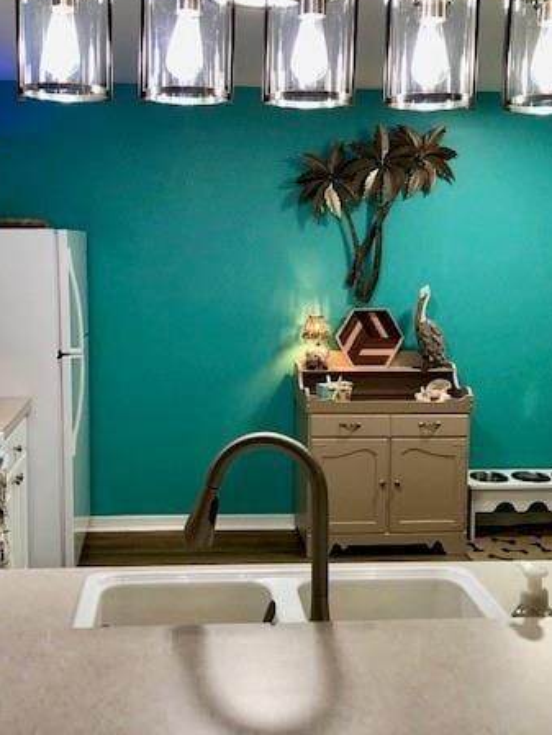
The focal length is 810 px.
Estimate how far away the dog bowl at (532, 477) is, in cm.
446.5
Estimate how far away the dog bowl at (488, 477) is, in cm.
447.7
